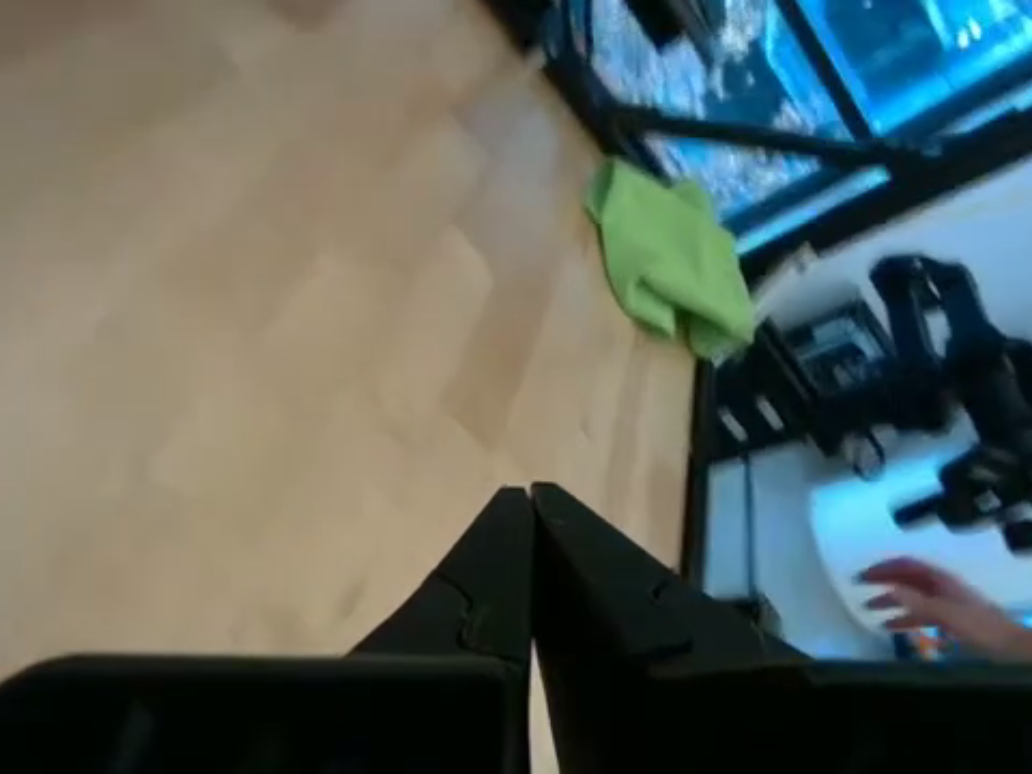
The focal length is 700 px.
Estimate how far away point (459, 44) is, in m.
0.587
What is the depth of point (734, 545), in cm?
290.8
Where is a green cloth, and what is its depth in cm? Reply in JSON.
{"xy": [676, 276], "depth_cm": 64.9}
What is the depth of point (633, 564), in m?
0.074
